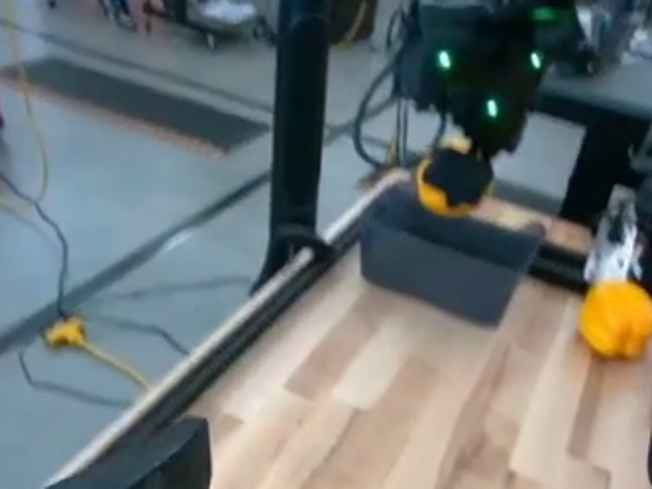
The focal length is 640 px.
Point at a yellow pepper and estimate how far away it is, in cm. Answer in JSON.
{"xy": [617, 326], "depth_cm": 67.4}
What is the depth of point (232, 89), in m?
3.522
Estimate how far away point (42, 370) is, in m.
1.710
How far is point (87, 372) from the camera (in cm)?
172.7
